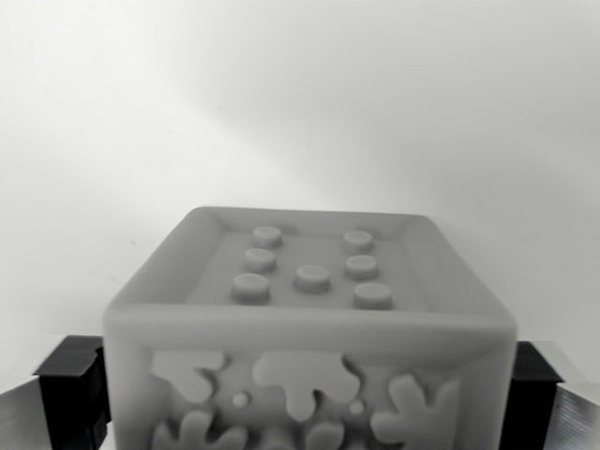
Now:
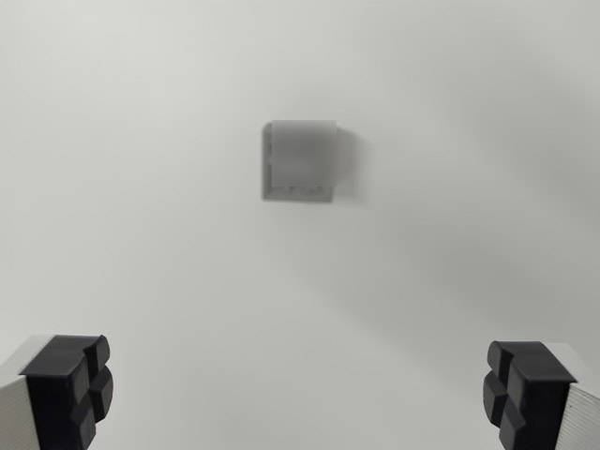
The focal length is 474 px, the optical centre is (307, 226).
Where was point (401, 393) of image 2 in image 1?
out of view
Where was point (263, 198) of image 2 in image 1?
out of view
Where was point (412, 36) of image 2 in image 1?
out of view
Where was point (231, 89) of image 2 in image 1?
[49, 88]
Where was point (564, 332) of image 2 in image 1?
out of view
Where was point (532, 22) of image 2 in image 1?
out of view
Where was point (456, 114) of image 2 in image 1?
out of view
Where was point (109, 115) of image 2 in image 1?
out of view
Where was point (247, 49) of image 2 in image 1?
out of view
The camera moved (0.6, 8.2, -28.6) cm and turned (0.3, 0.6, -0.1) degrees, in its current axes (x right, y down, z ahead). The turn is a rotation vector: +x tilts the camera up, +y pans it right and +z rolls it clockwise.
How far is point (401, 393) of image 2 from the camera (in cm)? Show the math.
Same point in image 1: out of view, so can't triangulate
Depth by eye ≈ 46.8 cm
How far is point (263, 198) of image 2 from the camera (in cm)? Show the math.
Same point in image 1: out of view, so can't triangulate
Depth by eye ≈ 36.1 cm
